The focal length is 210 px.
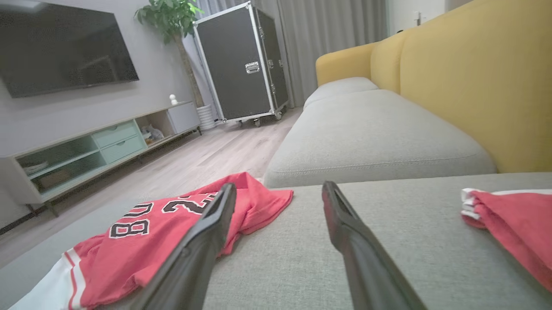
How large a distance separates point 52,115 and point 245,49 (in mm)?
1852

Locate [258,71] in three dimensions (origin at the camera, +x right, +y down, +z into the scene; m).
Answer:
(-0.196, -1.125, 2.363)

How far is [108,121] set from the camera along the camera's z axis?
211.4 cm

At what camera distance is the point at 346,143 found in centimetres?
57.8

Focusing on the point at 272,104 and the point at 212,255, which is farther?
the point at 272,104

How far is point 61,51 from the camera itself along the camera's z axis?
1.70 metres

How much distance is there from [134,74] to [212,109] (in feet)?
4.11

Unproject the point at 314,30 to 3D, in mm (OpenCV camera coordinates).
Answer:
(528, -1996, 2958)

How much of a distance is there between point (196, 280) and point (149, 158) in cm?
277.6

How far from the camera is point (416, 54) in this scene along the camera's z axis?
0.96 meters

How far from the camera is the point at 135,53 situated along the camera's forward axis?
2435 mm

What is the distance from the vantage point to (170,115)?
2.47 m

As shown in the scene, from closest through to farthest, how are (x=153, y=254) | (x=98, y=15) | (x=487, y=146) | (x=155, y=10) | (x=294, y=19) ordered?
(x=153, y=254)
(x=487, y=146)
(x=98, y=15)
(x=155, y=10)
(x=294, y=19)

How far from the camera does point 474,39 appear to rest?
1.719 ft

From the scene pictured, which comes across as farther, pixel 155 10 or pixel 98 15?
pixel 155 10

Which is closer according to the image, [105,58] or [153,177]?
[153,177]

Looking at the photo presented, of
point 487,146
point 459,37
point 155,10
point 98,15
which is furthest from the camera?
point 155,10

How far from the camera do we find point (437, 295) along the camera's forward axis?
168 millimetres

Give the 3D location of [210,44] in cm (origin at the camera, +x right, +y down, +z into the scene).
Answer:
(-74.1, -143.3, 235.3)

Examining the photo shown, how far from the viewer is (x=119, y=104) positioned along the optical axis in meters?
2.23

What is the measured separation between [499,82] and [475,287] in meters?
0.52

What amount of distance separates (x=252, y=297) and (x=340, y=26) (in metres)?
3.52

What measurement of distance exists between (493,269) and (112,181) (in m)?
2.45
